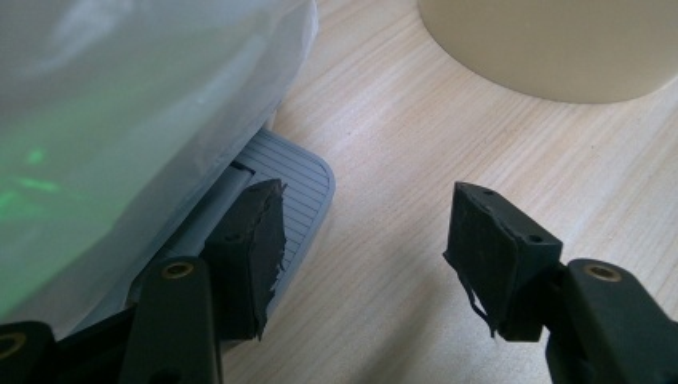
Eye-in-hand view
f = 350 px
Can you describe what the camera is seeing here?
Two dark gripper jaws reach in from the bottom, held apart over a pale surface with a wood grain. On the left, a cloudy whitish sheet or bag with a green glow hangs over a grey ribbed part with a rounded corner. The rounded base of a beige object shows at the top right.
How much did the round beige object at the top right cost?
The photo can't tell me that.
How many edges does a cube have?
Twelve edges.
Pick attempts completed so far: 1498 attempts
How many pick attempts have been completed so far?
So far, 1498 attempts have been completed.
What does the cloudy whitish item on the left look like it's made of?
It looks like thin, translucent plastic.
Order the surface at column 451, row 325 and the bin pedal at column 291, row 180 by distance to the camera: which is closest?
The surface at column 451, row 325
